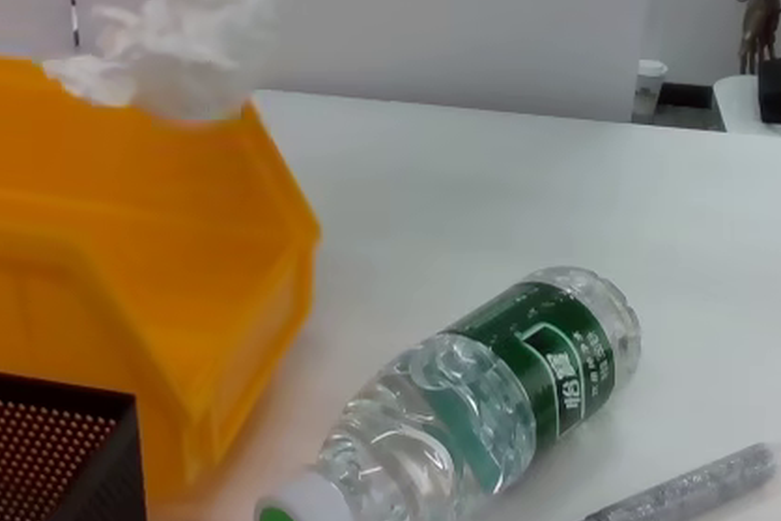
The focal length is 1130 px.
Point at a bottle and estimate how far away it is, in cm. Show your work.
Pixel: (454, 419)
Edges: (399, 355), (491, 496)
Apparent span = √((491 - 399)² + (496 - 355)²) = 168 px
Physical span ≈ 5.8 cm
Depth = focal length · physical span / apparent span = 1130 · 5.8 / 168 = 39.0 cm
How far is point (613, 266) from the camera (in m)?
0.593
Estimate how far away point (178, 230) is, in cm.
49.1
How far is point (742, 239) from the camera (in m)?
0.622
